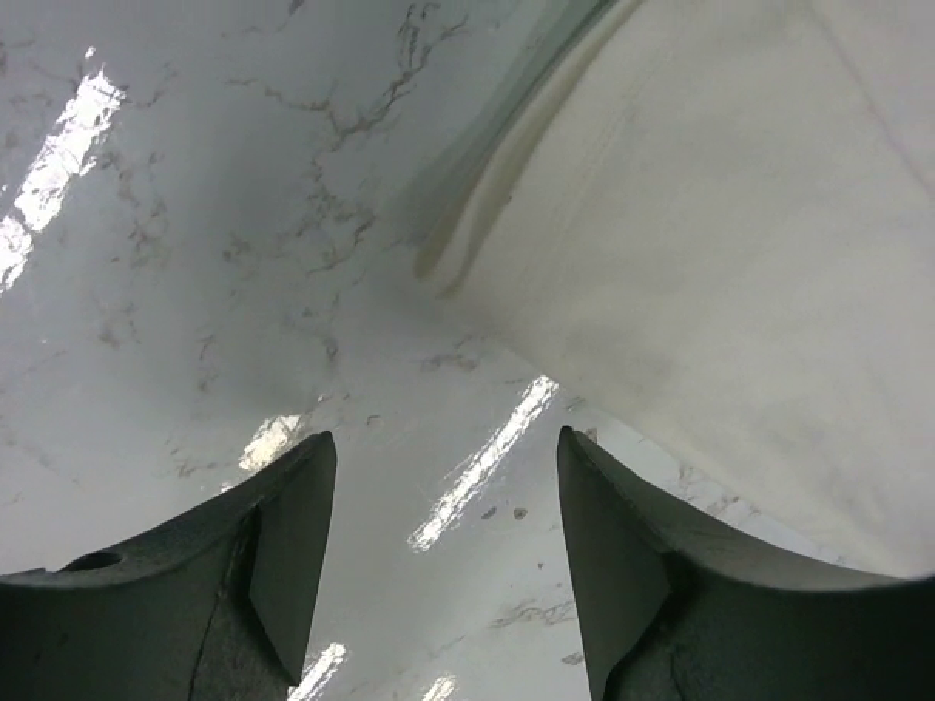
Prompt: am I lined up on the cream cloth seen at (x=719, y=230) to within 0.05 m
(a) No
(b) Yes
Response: a

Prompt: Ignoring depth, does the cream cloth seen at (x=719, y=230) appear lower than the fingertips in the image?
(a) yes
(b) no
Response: b

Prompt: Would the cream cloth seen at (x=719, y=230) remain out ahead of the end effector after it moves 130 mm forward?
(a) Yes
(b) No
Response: b

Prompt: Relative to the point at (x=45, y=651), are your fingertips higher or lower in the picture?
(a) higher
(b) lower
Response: a

